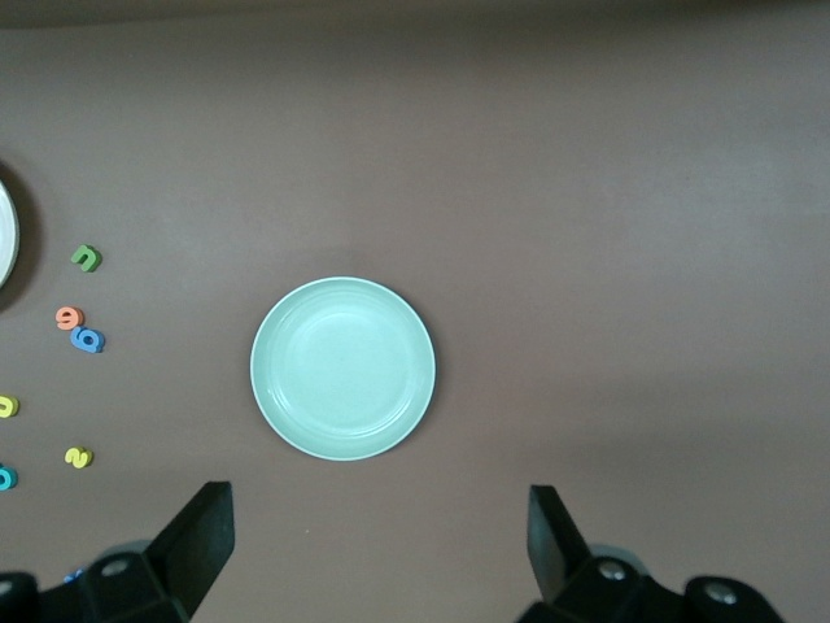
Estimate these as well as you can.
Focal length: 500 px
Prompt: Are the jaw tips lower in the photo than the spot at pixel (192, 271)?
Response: Yes.

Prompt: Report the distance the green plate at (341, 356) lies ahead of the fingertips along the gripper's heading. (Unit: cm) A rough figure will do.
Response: Approx. 39 cm.

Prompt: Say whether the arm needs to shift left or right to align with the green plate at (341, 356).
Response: Left.

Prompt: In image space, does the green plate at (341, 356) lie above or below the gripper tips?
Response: Above.

